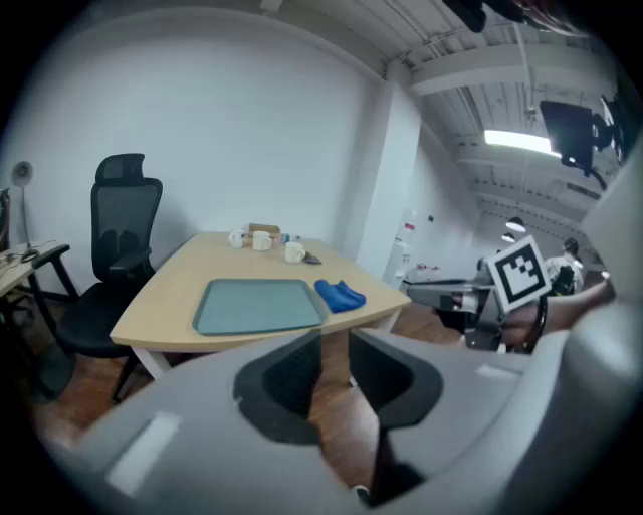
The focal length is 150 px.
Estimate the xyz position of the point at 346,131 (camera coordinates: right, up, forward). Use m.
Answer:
(0.194, 1.141, 1.142)

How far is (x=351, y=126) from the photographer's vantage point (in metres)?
1.142

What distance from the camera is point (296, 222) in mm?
1262

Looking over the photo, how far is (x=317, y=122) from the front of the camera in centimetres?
101.1

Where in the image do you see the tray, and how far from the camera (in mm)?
(256, 305), 395 mm

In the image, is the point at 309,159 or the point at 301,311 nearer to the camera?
the point at 301,311

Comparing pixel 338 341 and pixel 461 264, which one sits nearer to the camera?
pixel 338 341

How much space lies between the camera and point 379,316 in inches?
20.32

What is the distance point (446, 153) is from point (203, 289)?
368.0cm

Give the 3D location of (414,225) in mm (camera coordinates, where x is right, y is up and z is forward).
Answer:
(1179, 401, 1803)

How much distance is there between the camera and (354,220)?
1.442m

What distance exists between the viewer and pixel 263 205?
3.571ft

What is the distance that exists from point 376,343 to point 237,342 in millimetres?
320

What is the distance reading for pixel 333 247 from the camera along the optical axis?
1516 millimetres

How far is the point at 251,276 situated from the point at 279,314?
23.6 cm

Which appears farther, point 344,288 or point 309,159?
point 309,159

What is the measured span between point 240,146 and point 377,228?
4.377 feet

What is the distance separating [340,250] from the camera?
5.142ft
